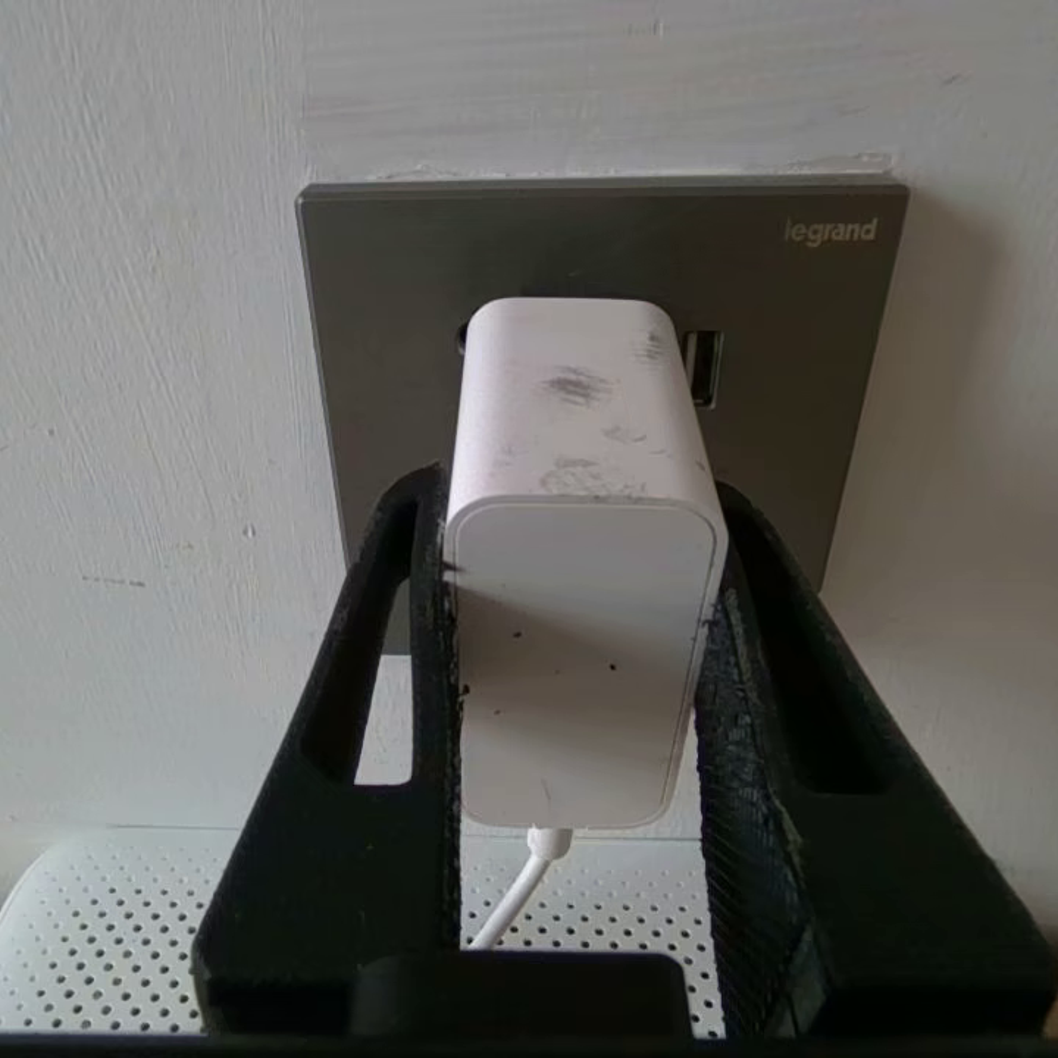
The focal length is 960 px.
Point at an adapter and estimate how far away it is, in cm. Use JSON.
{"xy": [579, 560], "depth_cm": 10.3}
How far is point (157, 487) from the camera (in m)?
0.170
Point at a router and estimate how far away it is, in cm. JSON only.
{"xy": [99, 941], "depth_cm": 20.4}
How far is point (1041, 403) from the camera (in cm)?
15.2
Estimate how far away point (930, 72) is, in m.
0.123
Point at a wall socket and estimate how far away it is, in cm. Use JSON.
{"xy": [425, 294], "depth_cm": 13.5}
